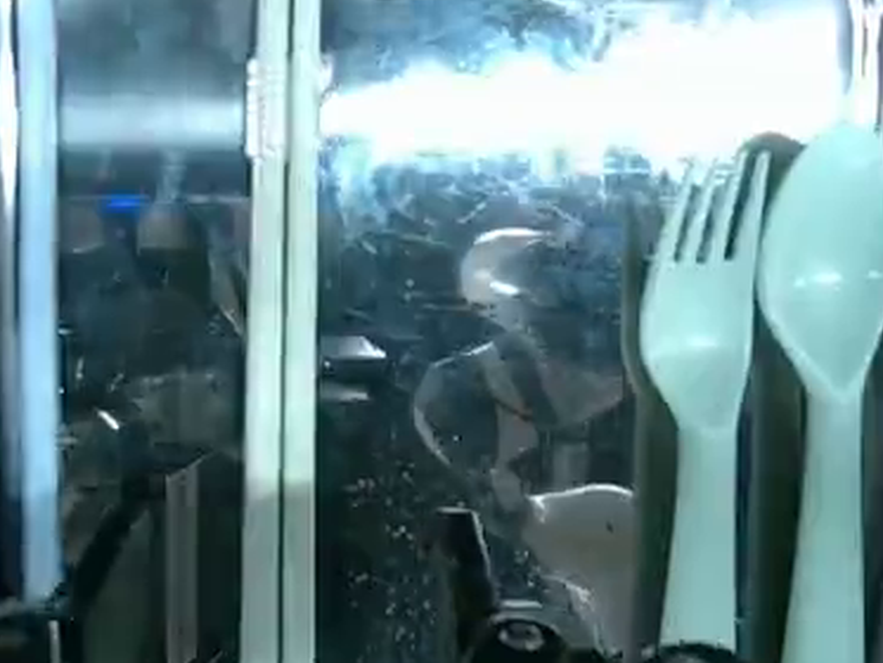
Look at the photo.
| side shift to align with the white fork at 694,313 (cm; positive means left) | -7.7 |
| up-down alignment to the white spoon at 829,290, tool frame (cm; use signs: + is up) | 3.9 |
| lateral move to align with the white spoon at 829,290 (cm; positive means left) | -10.6 |
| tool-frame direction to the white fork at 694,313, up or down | up |
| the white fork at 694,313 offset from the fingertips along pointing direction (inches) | 1.2 |
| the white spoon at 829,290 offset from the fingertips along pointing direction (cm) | 3.6 |
